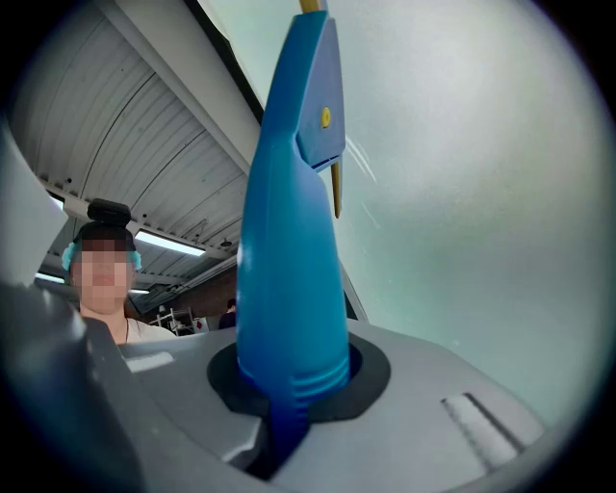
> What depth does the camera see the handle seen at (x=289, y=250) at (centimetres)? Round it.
approximately 6 cm
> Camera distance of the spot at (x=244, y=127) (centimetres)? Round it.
approximately 101 cm
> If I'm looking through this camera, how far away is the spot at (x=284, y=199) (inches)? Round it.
approximately 2 in
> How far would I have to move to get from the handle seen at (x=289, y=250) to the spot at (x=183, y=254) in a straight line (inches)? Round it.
approximately 141 in
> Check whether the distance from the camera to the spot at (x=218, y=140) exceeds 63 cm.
yes
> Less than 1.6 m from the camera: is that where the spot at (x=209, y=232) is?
no
